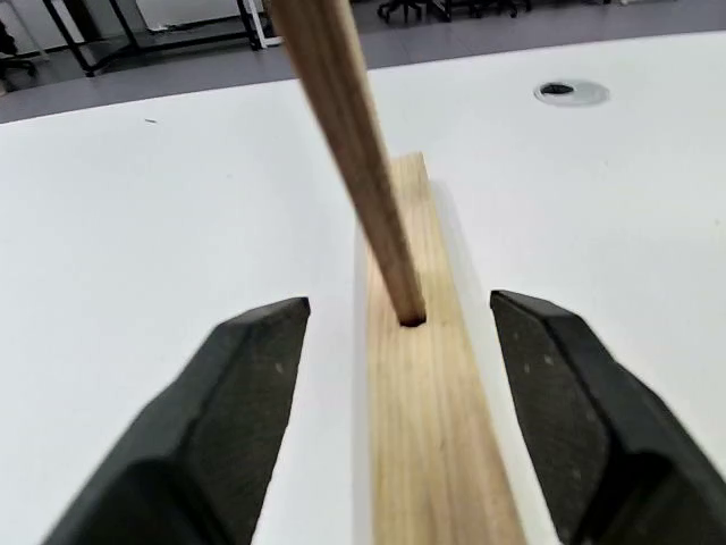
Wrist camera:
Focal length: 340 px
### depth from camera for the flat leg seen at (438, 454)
roughly 0.101 meters

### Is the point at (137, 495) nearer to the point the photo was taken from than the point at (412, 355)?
yes

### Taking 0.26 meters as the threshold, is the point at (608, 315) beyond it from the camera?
no

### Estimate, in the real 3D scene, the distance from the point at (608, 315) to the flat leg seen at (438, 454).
roughly 0.107 meters

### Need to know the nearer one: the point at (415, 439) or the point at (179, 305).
the point at (415, 439)

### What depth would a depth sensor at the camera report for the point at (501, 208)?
roughly 0.213 meters

